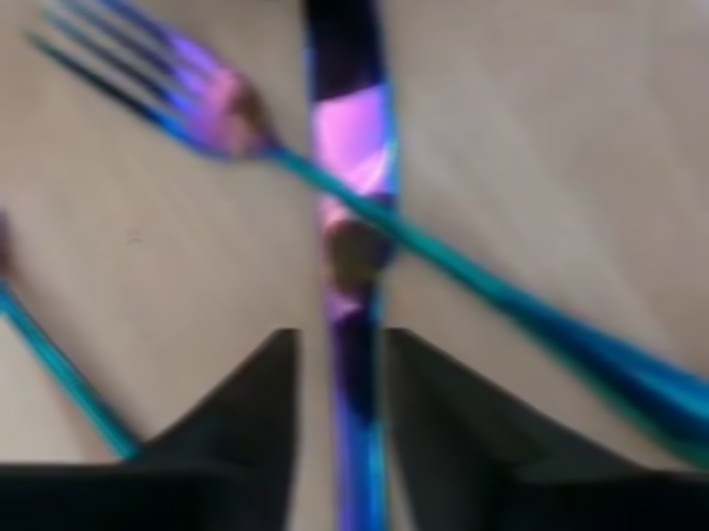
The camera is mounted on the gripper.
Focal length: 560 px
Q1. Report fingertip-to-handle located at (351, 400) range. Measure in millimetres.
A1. 39

